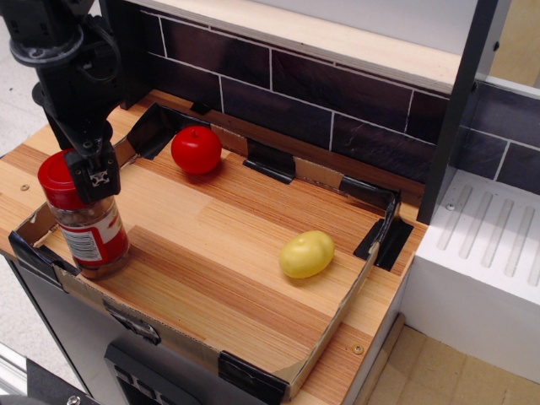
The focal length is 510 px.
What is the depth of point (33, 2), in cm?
26.0
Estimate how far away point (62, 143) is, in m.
0.385
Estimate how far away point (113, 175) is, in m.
0.336
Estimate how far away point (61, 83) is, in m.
0.299
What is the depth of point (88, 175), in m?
0.325
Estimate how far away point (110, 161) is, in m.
0.326
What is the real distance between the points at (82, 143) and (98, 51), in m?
0.055
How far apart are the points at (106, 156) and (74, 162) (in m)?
0.019
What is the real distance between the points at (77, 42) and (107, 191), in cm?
10.7
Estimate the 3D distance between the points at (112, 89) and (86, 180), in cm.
5.9
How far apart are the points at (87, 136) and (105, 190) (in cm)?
5.8
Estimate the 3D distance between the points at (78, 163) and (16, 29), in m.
0.081
